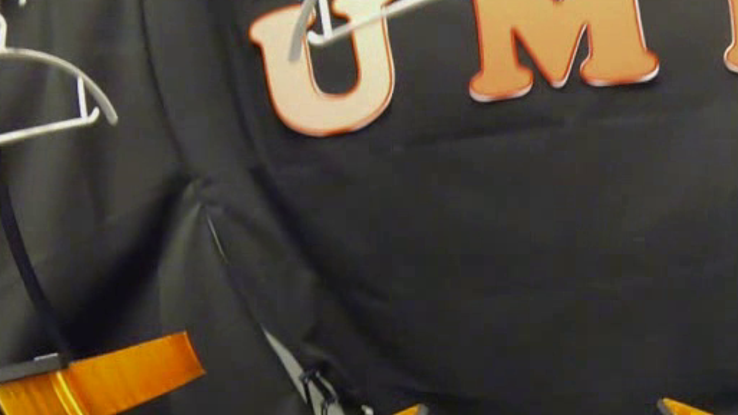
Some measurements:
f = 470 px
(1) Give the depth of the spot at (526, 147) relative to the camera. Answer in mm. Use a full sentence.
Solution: The spot at (526, 147) appears at a camera distance of 843 millimeters.
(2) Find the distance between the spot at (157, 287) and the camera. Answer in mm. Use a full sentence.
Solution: From where the picture was taken, the spot at (157, 287) is about 940 millimeters away.
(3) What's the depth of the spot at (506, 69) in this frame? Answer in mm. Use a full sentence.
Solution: Seen from the camera, the spot at (506, 69) lies at a depth of 819 millimeters.
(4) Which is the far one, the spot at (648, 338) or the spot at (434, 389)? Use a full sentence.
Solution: As for the spot at (648, 338) and the spot at (434, 389), the farther away is the spot at (434, 389).
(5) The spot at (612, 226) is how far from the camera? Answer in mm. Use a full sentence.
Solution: The spot at (612, 226) appears at a camera distance of 829 millimeters.
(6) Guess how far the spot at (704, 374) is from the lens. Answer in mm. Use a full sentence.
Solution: The depth at the spot at (704, 374) is 838 millimeters.
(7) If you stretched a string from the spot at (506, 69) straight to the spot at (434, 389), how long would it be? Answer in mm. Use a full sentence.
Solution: Between the spot at (506, 69) and the spot at (434, 389), the distance is 853 millimeters.
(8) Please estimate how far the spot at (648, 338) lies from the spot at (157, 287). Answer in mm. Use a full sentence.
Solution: The vector from the spot at (648, 338) to the spot at (157, 287) has a length of 1111 millimeters.
